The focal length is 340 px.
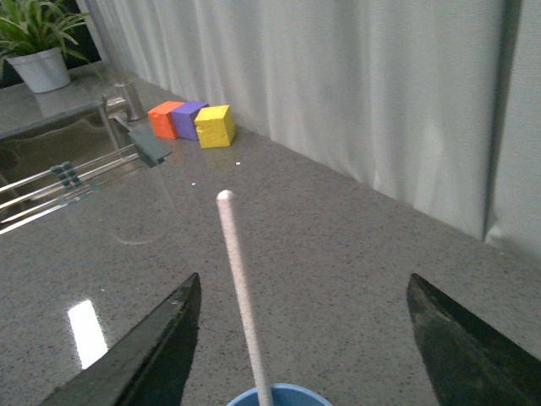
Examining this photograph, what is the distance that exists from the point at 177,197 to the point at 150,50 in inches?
26.47

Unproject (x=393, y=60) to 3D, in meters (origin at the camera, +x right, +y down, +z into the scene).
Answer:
(0.138, -0.165, 0.376)

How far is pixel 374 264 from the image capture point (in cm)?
37.6

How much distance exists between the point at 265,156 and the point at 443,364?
562 millimetres

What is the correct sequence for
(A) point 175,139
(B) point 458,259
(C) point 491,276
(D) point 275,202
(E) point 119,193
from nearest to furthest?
(C) point 491,276
(B) point 458,259
(D) point 275,202
(E) point 119,193
(A) point 175,139

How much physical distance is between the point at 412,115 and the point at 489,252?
175 mm

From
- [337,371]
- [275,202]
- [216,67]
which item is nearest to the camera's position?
[337,371]

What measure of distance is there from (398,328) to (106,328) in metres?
0.302

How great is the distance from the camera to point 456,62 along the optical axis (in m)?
0.313

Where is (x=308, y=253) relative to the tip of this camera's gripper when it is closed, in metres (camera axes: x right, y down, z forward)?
(0.038, 0.033, 0.305)

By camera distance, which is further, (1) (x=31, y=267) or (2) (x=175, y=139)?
(2) (x=175, y=139)

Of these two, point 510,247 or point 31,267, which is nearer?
point 510,247

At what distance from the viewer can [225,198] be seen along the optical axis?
10.0 centimetres

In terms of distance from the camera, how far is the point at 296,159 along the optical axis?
594 mm

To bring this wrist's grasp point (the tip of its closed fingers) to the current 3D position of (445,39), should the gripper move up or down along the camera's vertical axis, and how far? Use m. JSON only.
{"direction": "up", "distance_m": 0.180}

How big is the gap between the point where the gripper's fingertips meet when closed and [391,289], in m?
0.277

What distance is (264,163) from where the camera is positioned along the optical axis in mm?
602

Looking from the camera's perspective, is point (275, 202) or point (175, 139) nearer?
point (275, 202)

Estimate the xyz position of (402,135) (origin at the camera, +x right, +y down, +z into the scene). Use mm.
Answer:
(163, -88, 414)

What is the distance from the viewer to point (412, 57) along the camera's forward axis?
356mm

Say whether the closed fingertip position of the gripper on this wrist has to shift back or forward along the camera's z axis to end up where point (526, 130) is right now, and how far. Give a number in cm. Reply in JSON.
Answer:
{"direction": "forward", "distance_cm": 16.9}

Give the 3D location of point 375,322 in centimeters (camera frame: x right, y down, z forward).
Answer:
(9.9, 10.9, 31.7)

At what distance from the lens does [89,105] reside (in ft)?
3.296

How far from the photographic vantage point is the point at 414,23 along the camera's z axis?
337 mm

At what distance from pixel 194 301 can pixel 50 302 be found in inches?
16.54

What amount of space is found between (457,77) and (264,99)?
36.4 centimetres

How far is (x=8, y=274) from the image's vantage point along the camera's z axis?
469 mm
